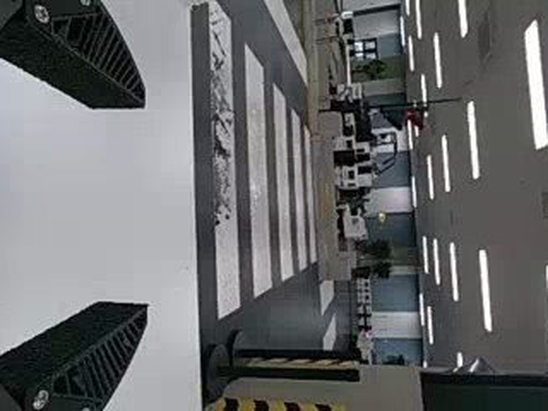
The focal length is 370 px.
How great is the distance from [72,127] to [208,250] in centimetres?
204.2

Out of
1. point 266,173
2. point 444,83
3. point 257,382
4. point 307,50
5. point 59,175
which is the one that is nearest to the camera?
point 59,175

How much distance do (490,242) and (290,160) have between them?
10.694 ft

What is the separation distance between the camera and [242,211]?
3009 mm

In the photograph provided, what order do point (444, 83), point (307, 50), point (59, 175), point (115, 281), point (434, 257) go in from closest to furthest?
point (59, 175) → point (115, 281) → point (307, 50) → point (444, 83) → point (434, 257)

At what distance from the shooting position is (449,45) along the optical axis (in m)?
7.33

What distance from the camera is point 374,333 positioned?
13489 mm

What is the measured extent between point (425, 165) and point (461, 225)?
421.5 cm

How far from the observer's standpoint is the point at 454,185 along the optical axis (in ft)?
24.71

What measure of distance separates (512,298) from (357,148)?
228.11 inches

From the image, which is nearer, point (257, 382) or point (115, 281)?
point (115, 281)

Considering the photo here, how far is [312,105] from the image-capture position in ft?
21.28

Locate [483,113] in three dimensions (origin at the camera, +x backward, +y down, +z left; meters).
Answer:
(-5.365, -1.352, -3.093)

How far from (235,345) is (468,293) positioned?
5817 millimetres

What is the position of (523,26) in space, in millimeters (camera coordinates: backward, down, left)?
(-3874, -1921, -2671)

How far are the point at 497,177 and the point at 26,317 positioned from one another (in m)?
5.69

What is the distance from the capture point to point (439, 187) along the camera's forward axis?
29.494ft

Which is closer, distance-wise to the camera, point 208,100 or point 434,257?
point 208,100

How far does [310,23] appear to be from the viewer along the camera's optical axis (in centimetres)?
660.5

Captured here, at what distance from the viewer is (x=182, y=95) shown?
585 mm

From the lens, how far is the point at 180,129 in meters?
0.57

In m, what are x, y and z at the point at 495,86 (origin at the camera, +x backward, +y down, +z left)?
(-4.823, -1.583, -2.947)

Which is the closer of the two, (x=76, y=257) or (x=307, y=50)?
(x=76, y=257)
